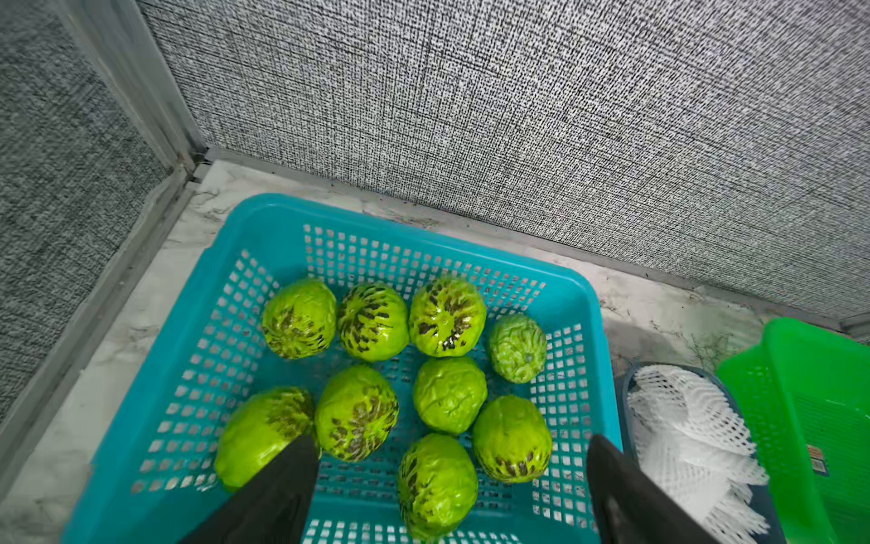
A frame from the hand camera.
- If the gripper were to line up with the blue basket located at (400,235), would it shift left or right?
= left
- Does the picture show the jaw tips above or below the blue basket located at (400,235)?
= below
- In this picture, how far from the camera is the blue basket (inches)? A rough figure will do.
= 11
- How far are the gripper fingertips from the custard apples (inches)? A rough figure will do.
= 7
